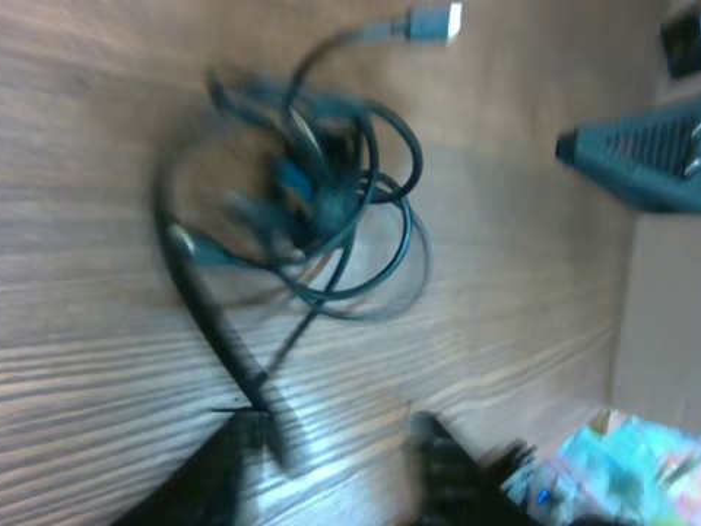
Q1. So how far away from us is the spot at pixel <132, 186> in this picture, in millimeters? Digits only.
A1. 217

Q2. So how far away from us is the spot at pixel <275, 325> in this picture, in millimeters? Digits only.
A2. 290

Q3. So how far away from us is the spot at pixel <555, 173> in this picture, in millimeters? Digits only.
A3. 558

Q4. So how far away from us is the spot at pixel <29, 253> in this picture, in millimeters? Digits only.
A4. 192

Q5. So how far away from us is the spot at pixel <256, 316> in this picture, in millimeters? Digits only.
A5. 279

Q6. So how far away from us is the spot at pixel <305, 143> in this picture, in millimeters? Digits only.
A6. 281

